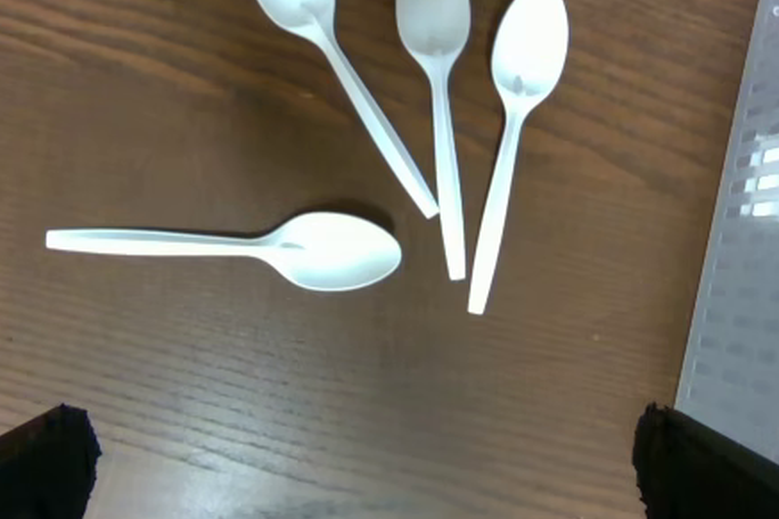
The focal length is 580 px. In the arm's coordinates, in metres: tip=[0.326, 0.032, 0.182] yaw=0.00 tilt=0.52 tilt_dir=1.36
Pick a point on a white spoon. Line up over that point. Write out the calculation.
White spoon: pixel (332, 252)
Going straight down, the gripper lands at: (311, 321)
Gap right in the picture ≈ 0.009 m
Gap up in the picture ≈ 0.034 m
Picture right, in the arm's axes = (cos(yaw), sin(yaw)) = (cos(0.00), sin(0.00)) = (1.000, 0.000)
Picture up, in the arm's axes = (-sin(yaw), cos(yaw)) = (0.000, 1.000)
Move = gap right × picture right + gap up × picture up = 0.009 × (1.000, 0.000) + 0.034 × (0.000, 1.000) = (0.009, 0.034) m
Target = tip + move = (0.326, 0.032) + (0.009, 0.034) = (0.335, 0.066) m
Distance to move = √(0.009² + 0.034²) = 0.035 m
Lined up before moving (within 0.02 m)? 0.035 ≥ 0.02, so no
